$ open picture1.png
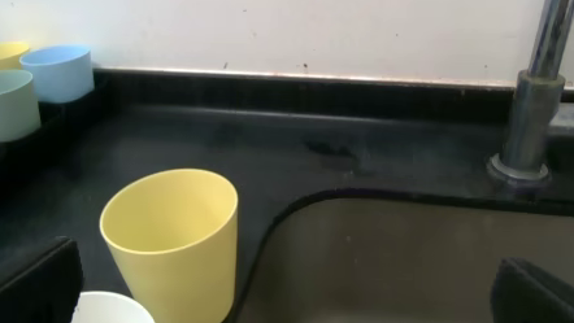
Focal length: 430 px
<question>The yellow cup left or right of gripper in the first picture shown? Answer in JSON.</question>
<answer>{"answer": "left"}</answer>
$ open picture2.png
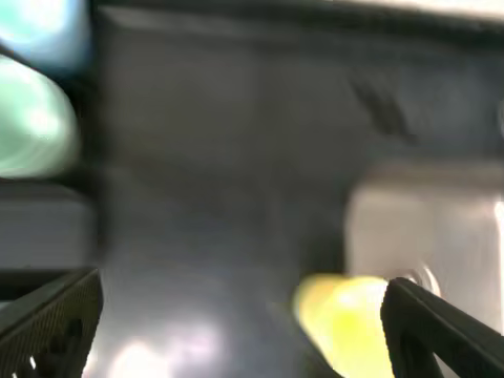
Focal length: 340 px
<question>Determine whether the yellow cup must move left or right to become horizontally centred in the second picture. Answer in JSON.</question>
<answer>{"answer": "left"}</answer>
